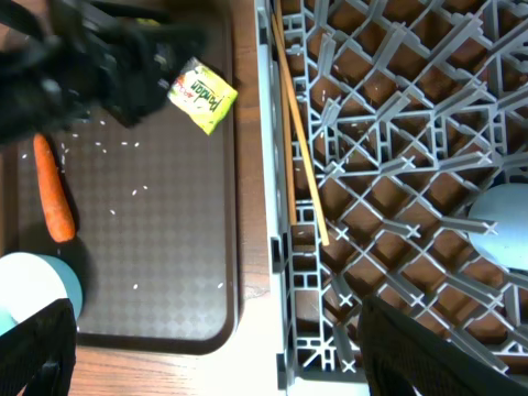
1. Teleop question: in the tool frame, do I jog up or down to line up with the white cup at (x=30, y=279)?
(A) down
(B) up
(A)
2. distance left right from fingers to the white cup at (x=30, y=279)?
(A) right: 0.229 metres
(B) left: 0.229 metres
(B)
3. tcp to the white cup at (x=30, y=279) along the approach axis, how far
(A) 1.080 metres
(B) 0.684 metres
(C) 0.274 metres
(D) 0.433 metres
(C)
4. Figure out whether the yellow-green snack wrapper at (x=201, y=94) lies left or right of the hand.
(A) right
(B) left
(B)
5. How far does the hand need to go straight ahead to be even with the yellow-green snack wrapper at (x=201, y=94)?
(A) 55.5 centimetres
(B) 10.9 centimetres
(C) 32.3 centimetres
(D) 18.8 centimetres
(C)
